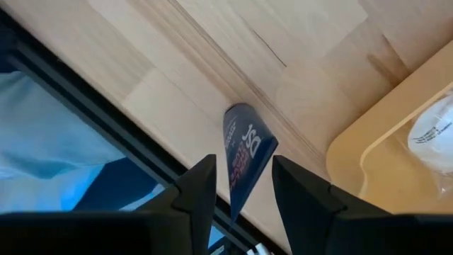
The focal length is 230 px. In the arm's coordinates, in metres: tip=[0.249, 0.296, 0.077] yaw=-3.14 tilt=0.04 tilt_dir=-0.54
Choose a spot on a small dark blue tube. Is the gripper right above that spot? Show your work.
Small dark blue tube: pixel (245, 155)
Spot straight below the gripper: (247, 165)
Offset right in the picture ≈ 0.000 m
Offset up in the picture ≈ 0.002 m
Picture right, in the arm's axes = (cos(yaw), sin(yaw)) = (cos(-3.14), sin(-3.14)) = (-1.000, -0.002)
Picture up, in the arm's axes = (-sin(yaw), cos(yaw)) = (0.002, -1.000)
Move = offset right × picture right + offset up × picture up = 0.000 × (-1.000, -0.002) + 0.002 × (0.002, -1.000) = (0.000, -0.002) m
Goal = tip + move = (0.249, 0.296) + (0.000, -0.002) = (0.249, 0.294) m
Length of the move = √(0.000² + (-0.002)²) = 0.002 m
Lined up (within 0.02 m)? 0.002 < 0.02, so yes
